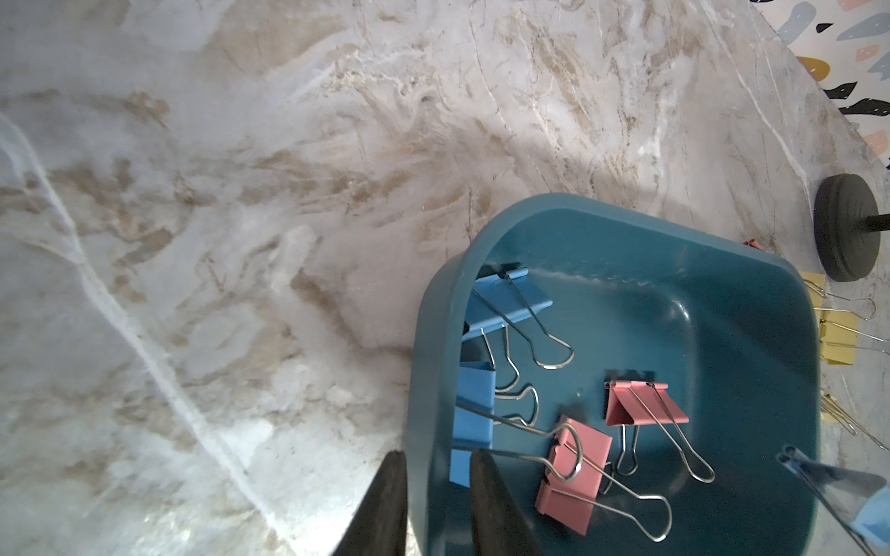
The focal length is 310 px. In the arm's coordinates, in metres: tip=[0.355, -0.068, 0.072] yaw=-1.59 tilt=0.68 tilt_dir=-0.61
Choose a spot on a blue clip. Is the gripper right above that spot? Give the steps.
Blue clip: at (483, 321)
Spot straight below the gripper: (389, 407)
Error right in the image: about 0.041 m
Error up in the image: about 0.038 m
Image right, in the arm's axes = (cos(yaw), sin(yaw)) = (cos(-1.59), sin(-1.59)) = (-0.019, -1.000)
Image up, in the arm's axes = (-sin(yaw), cos(yaw)) = (1.000, -0.019)
Move = error right * image right + error up * image up = 0.041 * (-0.019, -1.000) + 0.038 * (1.000, -0.019) = (0.037, -0.042) m
New position = tip + move = (0.355, -0.068) + (0.037, -0.042) = (0.392, -0.110) m
Length of the move = sqrt(0.037^2 + (-0.042)^2) = 0.056 m
Lined up (within 0.02 m)? 0.056 >= 0.02, so no
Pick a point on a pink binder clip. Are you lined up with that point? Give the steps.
Pink binder clip: at (641, 404)
Spot straight below the gripper: (389, 407)
Error right in the image: about 0.161 m
Error up in the image: about -0.014 m
Image right, in the arm's axes = (cos(yaw), sin(yaw)) = (cos(-1.59), sin(-1.59)) = (-0.019, -1.000)
Image up, in the arm's axes = (-sin(yaw), cos(yaw)) = (1.000, -0.019)
Move = error right * image right + error up * image up = 0.161 * (-0.019, -1.000) + (-0.014) * (1.000, -0.019) = (-0.017, -0.161) m
New position = tip + move = (0.355, -0.068) + (-0.017, -0.161) = (0.338, -0.229) m
Length of the move = sqrt((-0.017)^2 + (-0.161)^2) = 0.162 m
Lined up (within 0.02 m)? 0.162 >= 0.02, so no
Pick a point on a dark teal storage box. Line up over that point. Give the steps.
Dark teal storage box: at (678, 307)
Spot straight below the gripper: (389, 407)
Error right in the image: about 0.210 m
Error up in the image: about 0.044 m
Image right, in the arm's axes = (cos(yaw), sin(yaw)) = (cos(-1.59), sin(-1.59)) = (-0.019, -1.000)
Image up, in the arm's axes = (-sin(yaw), cos(yaw)) = (1.000, -0.019)
Move = error right * image right + error up * image up = 0.210 * (-0.019, -1.000) + 0.044 * (1.000, -0.019) = (0.040, -0.211) m
New position = tip + move = (0.355, -0.068) + (0.040, -0.211) = (0.395, -0.279) m
Length of the move = sqrt(0.040^2 + (-0.211)^2) = 0.215 m
Already lined up (within 0.02 m)? 0.215 >= 0.02, so no
